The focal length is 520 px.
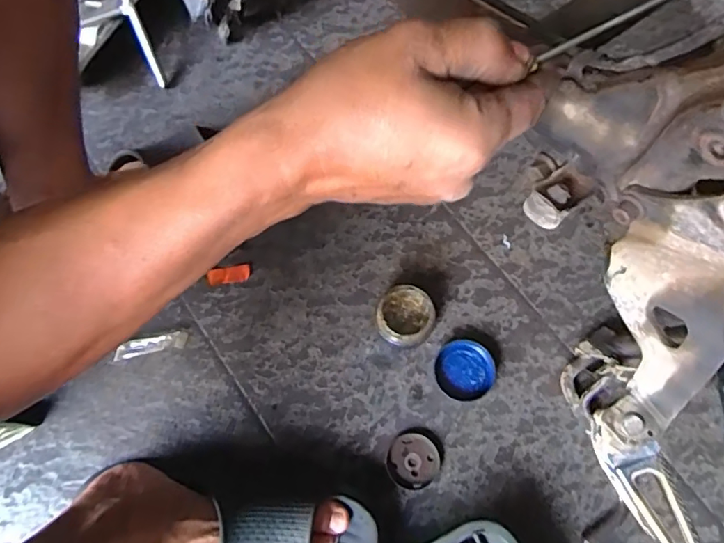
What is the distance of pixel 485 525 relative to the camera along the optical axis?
44.0 cm

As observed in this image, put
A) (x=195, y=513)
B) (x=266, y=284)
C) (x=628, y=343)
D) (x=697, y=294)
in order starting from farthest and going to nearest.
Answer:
(x=266, y=284) → (x=628, y=343) → (x=195, y=513) → (x=697, y=294)

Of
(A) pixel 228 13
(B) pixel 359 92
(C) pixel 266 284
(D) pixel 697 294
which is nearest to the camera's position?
(B) pixel 359 92

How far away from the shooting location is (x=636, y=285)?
277 mm

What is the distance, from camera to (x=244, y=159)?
22.5 cm

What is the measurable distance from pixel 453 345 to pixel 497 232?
14.0 centimetres

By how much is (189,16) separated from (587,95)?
55.7 cm

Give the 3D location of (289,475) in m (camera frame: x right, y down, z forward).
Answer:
(-0.066, 0.185, 0.475)

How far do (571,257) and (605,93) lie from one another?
315 millimetres

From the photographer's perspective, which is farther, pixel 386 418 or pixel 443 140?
pixel 386 418

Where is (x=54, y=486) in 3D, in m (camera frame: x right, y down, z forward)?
(-0.295, 0.207, 0.502)

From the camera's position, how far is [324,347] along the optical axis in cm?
54.4

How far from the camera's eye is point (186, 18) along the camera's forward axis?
0.677 metres

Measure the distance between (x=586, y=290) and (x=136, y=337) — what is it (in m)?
0.477

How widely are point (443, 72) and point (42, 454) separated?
526mm

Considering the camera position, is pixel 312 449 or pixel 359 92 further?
pixel 312 449

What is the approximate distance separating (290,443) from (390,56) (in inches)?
15.71

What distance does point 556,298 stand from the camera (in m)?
0.561

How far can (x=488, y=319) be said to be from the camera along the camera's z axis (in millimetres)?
553

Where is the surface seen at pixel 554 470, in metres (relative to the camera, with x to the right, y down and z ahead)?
(0.187, 0.193, 0.509)

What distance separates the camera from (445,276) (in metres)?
0.569

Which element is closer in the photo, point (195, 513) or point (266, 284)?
point (195, 513)

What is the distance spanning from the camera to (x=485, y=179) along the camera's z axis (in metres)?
0.604
